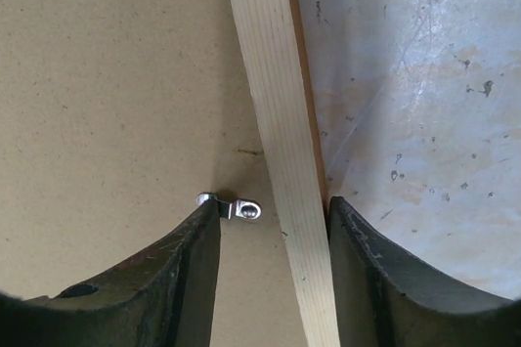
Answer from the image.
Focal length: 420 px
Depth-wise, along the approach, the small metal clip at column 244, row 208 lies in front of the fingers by 0.005 m.
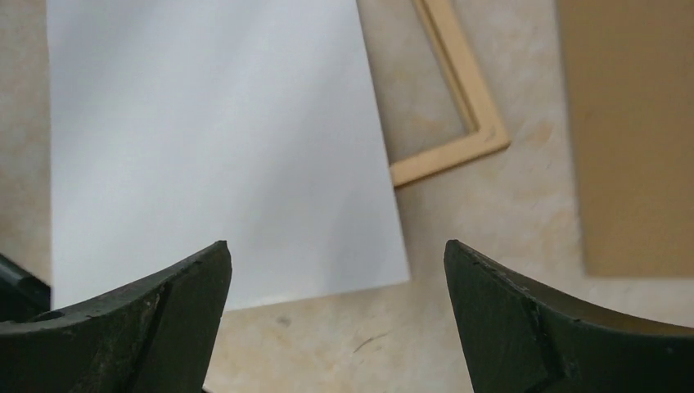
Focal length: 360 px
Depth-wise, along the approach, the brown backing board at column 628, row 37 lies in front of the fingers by 0.147 m.
